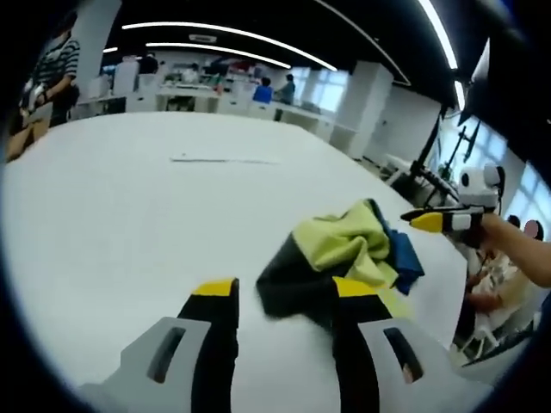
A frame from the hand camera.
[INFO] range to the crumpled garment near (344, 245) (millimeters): 202
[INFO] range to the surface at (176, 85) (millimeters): 3543
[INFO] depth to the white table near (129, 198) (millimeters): 212
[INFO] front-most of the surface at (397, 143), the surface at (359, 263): surface at (359, 263)
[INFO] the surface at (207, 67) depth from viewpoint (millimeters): 3925
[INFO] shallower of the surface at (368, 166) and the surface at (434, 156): surface at (434, 156)
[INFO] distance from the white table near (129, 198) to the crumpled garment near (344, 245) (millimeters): 319
